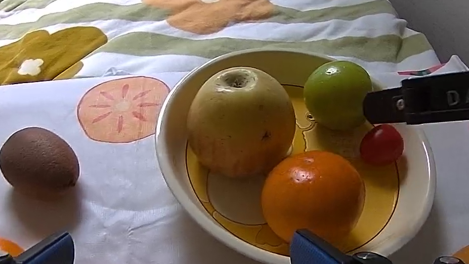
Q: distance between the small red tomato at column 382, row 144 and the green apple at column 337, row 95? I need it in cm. 4.9 cm
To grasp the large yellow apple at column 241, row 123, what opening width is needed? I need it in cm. 6.9 cm
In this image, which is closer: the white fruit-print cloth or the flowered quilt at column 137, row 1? the white fruit-print cloth
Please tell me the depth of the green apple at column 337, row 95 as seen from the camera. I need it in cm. 25.8 cm
